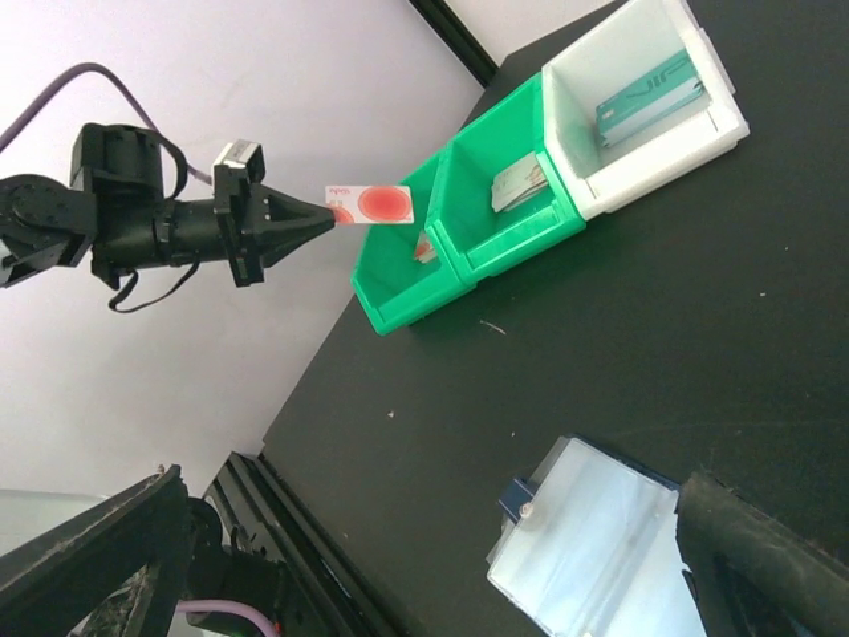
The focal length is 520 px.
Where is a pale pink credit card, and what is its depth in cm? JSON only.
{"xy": [354, 205], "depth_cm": 51.2}
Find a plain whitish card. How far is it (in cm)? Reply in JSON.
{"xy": [520, 179], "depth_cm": 53.4}
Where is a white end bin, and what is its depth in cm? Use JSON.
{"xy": [646, 32], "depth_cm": 44.6}
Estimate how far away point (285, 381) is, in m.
0.763
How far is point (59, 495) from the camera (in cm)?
38.1
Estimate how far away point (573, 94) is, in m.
0.494
